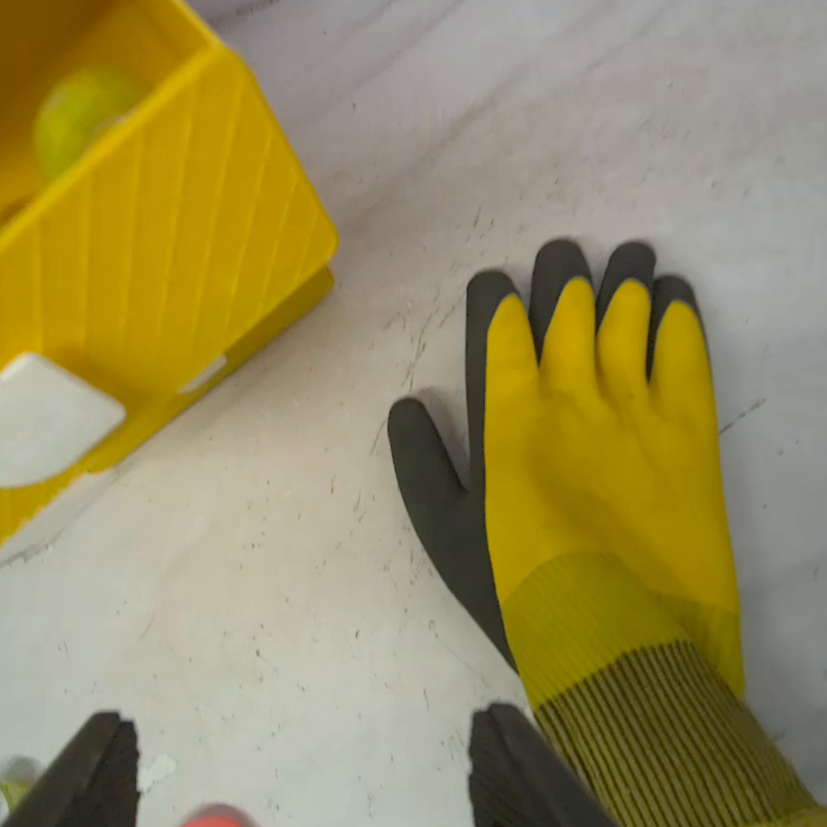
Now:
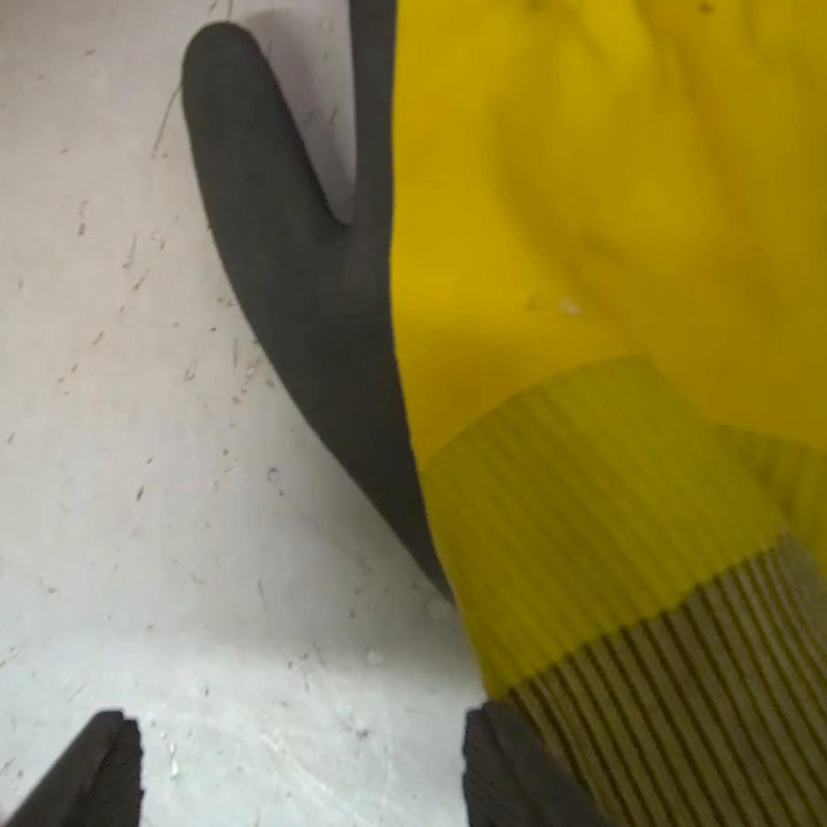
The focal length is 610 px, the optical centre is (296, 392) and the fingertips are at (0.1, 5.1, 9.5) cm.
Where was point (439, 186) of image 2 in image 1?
[503, 473]
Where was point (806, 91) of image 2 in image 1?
[686, 433]
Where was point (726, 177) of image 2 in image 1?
[650, 471]
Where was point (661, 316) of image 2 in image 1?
[622, 536]
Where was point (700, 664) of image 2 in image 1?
[626, 690]
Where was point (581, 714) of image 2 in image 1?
[573, 716]
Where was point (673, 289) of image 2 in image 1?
[637, 524]
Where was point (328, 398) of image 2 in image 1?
[458, 575]
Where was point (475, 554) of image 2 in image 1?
[524, 643]
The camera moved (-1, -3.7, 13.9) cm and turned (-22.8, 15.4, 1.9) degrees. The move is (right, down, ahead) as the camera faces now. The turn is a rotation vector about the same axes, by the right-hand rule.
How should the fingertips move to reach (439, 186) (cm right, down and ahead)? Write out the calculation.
Same point in image 1: (503, 473)
Lens distortion: small
Corrected for the turn = (503, 473) rotated by (22.8, -15.4, -1.9) degrees = (331, 222)
Disparity in x = 331 − 439 = -108 px
Pixels from centre = 331 − 296 = 35 px
Depth = (focal length × move right − pixels from centre × move ahead) / disparity = (610 × (-1) − 35 × 13.9) / (-108) = (-610 − 486.5) / (-108) = -1096.5 / (-108) = 10.2 cm
Right of the camera ≈ 2.4 cm
Down from the camera ≈ -3.2 cm
Offset = (right, down, depth) − fingertips = (2.4, -3.2, 10.2) − (0.1, 5.1, 9.5) = (2.3, -8.3, 0.7) cm
Would the fingertips close on that exact spot? no
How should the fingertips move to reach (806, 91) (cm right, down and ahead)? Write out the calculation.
Same point in image 1: (686, 433)
Lens distortion: small
Corrected for the turn = (686, 433) rotated by (22.8, -15.4, -1.9) degrees = (495, 182)
Disparity in x = 495 − 806 = -311 px
Pixels from centre = 495 − 296 = 199 px
Depth = (focal length × move right − pixels from centre × move ahead) / disparity = (610 × (-1) − 199 × 13.9) / (-311) = (-610 − 2766.1) / (-311) = -3376.1 / (-311) = 10.9 cm
Right of the camera ≈ 9.2 cm
Down from the camera ≈ -5.0 cm
Offset = (right, down, depth) − fingertips = (9.2, -5.0, 10.9) − (0.1, 5.1, 9.5) = (9.1, -10.1, 1.4) cm
Would the fingertips close on that exact spot? no
